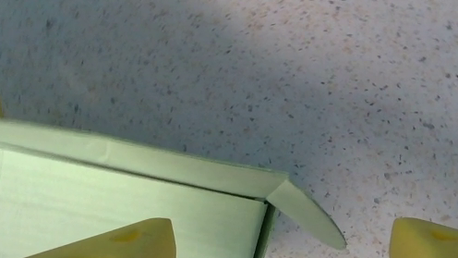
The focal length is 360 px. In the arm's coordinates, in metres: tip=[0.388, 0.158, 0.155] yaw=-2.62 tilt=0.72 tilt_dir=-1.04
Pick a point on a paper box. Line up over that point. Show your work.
Paper box: at (58, 186)
Spot straight below the gripper: (283, 214)
Error right in the image ≈ -0.081 m
Error up in the image ≈ 0.014 m
Image right, in the arm's axes = (cos(yaw), sin(yaw)) = (cos(-2.62), sin(-2.62)) = (-0.867, -0.498)
Image up, in the arm's axes = (-sin(yaw), cos(yaw)) = (0.498, -0.867)
Move = error right * image right + error up * image up = -0.081 * (-0.867, -0.498) + 0.014 * (0.498, -0.867) = (0.077, 0.028) m
Target = tip + move = (0.388, 0.158) + (0.077, 0.028) = (0.465, 0.186) m
Distance to move = sqrt(0.077^2 + 0.028^2) = 0.082 m
Lined up before moving (within 0.02 m)? 0.082 >= 0.02, so no
